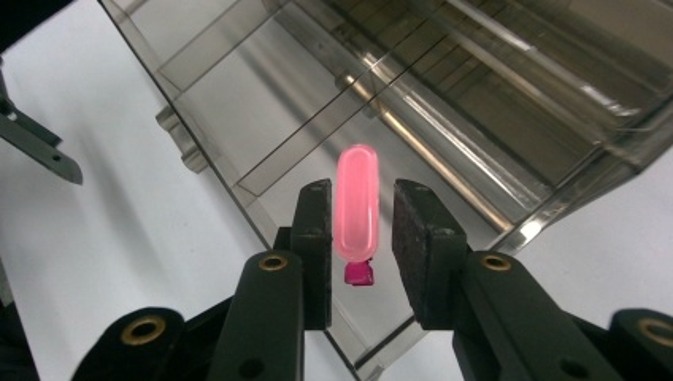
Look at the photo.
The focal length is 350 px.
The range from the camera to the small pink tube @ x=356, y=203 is 9.8cm.
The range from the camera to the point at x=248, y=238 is 20.8cm.
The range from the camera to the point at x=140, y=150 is 24.7cm.
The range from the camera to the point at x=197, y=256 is 21.1cm.
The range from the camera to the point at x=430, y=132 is 20.4cm.
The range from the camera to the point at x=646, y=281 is 15.9cm.
